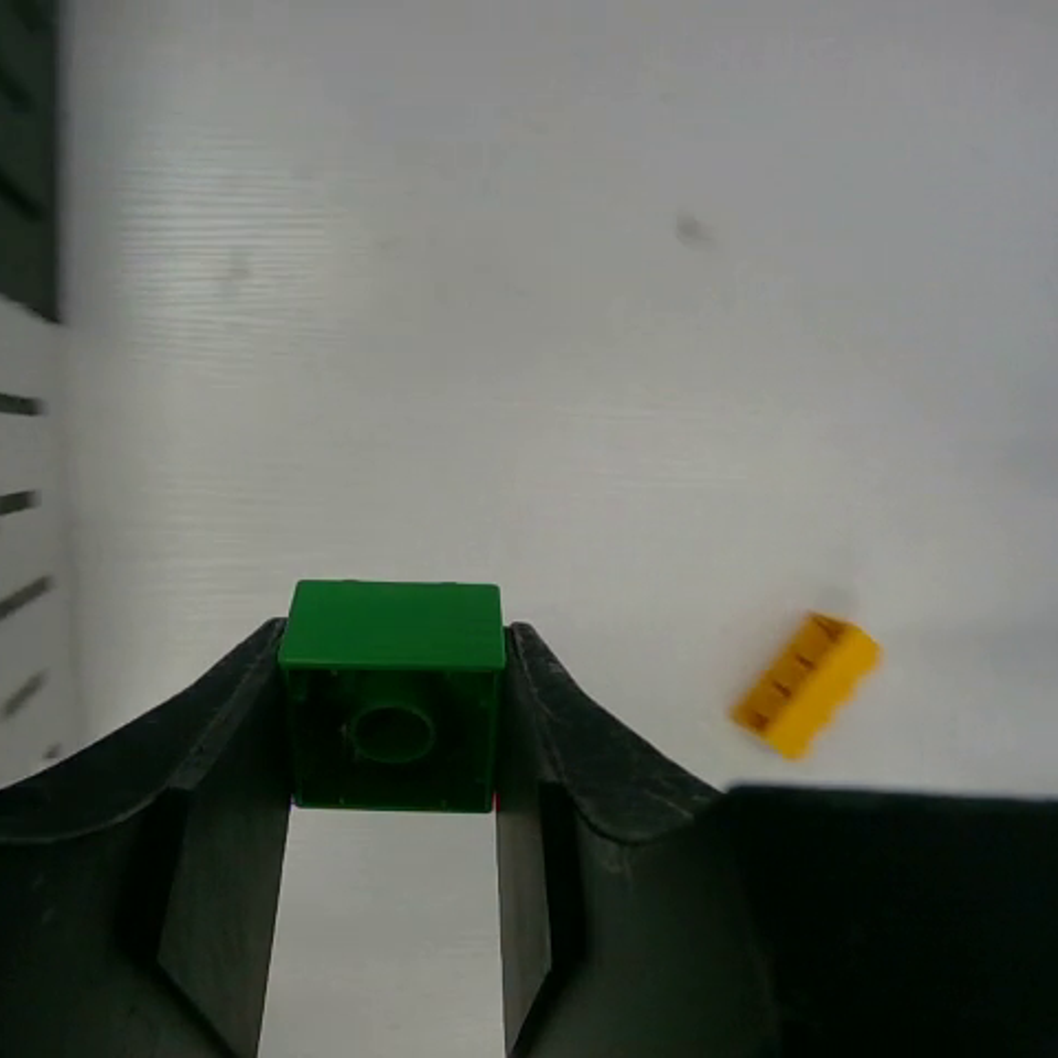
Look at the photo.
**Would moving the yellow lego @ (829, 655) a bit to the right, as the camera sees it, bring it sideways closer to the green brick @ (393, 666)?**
no

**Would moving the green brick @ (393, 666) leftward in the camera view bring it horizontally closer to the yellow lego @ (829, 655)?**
no

